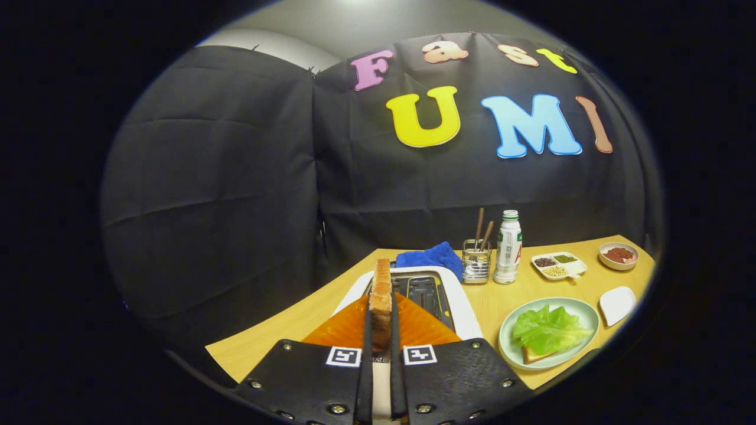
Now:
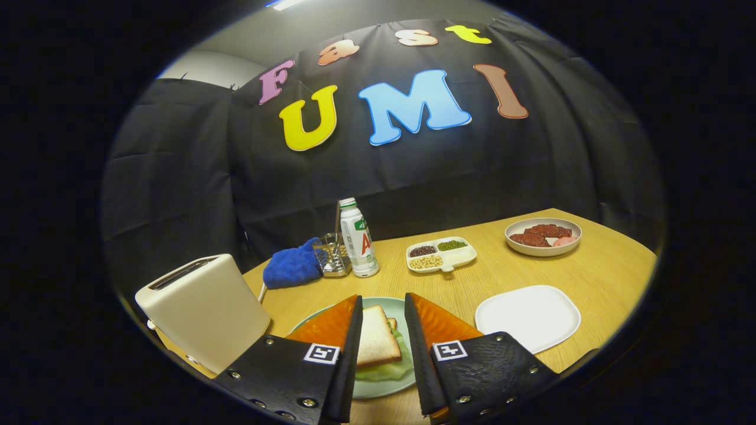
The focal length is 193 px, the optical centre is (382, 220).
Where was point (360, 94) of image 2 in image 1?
[483, 102]
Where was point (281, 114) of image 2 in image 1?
[389, 105]
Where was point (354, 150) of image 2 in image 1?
[476, 157]
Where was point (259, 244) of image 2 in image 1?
[342, 238]
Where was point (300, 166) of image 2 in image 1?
[412, 163]
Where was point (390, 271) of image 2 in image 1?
[525, 278]
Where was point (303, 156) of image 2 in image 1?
[418, 153]
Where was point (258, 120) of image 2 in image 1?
[357, 106]
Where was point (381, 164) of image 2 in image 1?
[506, 177]
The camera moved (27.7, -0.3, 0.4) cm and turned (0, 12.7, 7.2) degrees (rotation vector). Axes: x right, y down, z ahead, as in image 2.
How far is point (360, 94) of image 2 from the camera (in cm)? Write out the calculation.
Same point in image 1: (483, 102)
Lens distortion: too large to triangulate
Estimated depth ≈ 57.5 cm
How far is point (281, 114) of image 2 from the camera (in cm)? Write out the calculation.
Same point in image 1: (389, 105)
Lens distortion: too large to triangulate
Estimated depth ≈ 68.1 cm
